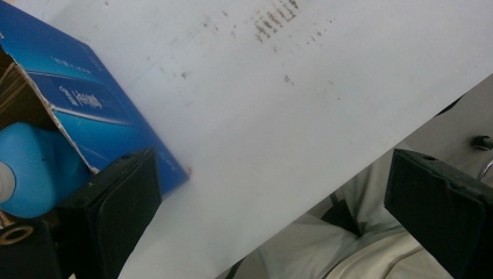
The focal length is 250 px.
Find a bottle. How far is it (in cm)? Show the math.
Pixel: (43, 169)
Edges: (44, 130), (44, 212)
Apparent size = 212 - 130 = 82 px
Real size ≈ 7.1 cm
Depth = focal length * real size / apparent size = 250 * 7.1 / 82 = 21.6 cm
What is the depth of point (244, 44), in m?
0.349
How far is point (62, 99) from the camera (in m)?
0.219
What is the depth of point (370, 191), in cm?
48.7
